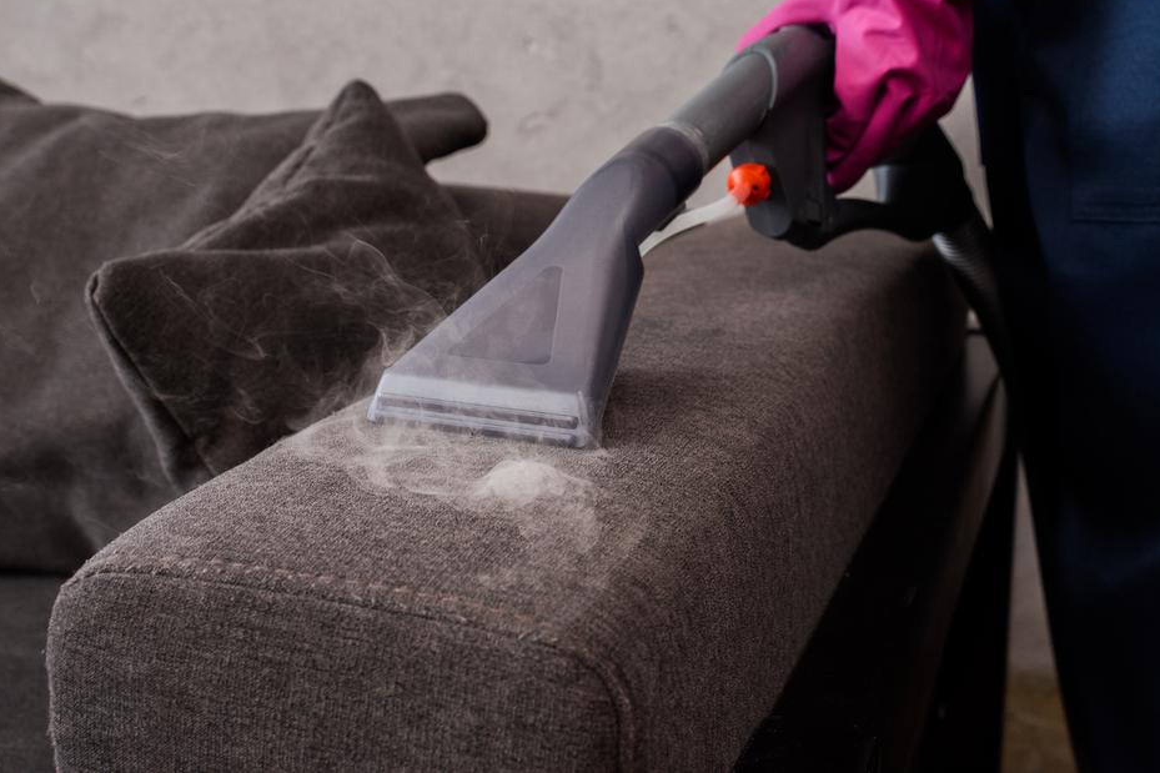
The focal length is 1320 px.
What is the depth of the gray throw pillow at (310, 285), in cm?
92.6
